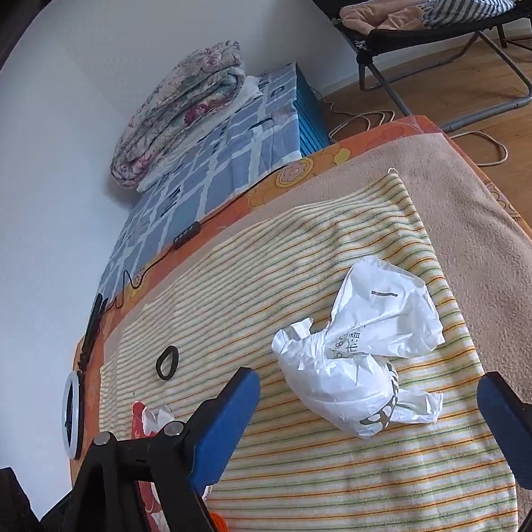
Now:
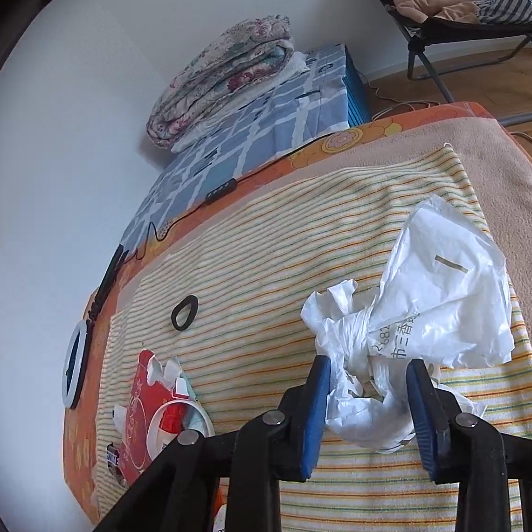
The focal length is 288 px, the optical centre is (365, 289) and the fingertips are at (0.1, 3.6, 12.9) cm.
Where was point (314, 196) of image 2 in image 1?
[271, 239]
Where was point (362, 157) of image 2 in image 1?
[313, 192]
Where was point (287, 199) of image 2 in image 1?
[247, 243]
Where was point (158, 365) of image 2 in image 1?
[151, 415]
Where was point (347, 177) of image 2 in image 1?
[299, 217]
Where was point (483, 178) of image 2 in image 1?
[429, 201]
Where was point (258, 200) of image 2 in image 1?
[220, 246]
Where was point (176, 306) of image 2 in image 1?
[159, 356]
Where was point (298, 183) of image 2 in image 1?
[255, 226]
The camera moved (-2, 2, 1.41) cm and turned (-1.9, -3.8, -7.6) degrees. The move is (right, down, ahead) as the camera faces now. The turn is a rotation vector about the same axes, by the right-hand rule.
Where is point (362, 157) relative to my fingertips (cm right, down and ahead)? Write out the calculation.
In image 1: (313, 192)
Lens distortion: too large to triangulate
Estimated depth: about 28.2 cm
Right of the camera: about -0.2 cm
Down from the camera: about -13.9 cm
From the fingertips = (right, down, depth) - fingertips = (-0.2, -13.9, 28.2) - (0.1, 3.6, 12.9) = (-0.3, -17.5, 15.3) cm
Between the fingers? no
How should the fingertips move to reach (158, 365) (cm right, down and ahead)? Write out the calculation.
In image 1: (151, 415)
Lens distortion: too large to triangulate
Estimated depth: about 21.6 cm
Right of the camera: about -19.9 cm
Down from the camera: about 7.3 cm
From the fingertips = (right, down, depth) - fingertips = (-19.9, 7.3, 21.6) - (0.1, 3.6, 12.9) = (-20.0, 3.7, 8.7) cm
Between the fingers? no
